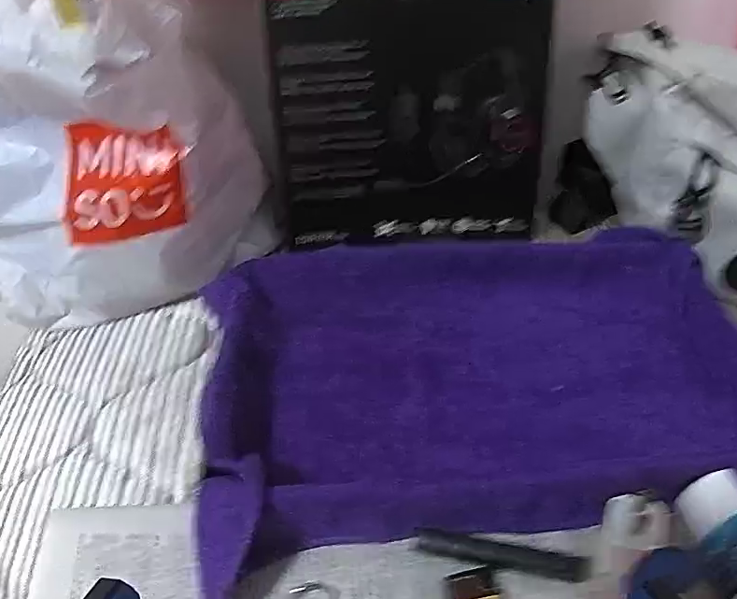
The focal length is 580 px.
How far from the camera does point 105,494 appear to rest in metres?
0.286

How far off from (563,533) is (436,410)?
101mm

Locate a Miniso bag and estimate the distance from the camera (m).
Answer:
(96, 146), 0.339 m

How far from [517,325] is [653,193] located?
15.9cm

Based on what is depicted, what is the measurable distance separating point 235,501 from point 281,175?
276mm

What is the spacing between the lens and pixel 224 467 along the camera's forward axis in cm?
24.6

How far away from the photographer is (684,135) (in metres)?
0.366

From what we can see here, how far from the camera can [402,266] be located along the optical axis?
1.330ft

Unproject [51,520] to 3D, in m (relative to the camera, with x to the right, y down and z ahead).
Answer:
(-0.178, 0.113, 0.265)

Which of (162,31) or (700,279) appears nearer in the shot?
(162,31)

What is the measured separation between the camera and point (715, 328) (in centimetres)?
34.2

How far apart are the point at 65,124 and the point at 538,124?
1.120ft

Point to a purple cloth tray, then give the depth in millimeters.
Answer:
(470, 379), 338 millimeters

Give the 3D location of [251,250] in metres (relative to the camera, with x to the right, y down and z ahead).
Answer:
(-0.093, -0.041, 0.457)

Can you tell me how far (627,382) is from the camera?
330 mm

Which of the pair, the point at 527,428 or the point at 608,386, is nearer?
the point at 527,428

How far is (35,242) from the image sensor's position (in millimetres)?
369

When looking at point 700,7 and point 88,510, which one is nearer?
point 88,510

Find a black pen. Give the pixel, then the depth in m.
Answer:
[503, 552], 0.228 m

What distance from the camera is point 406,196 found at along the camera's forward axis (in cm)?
45.7
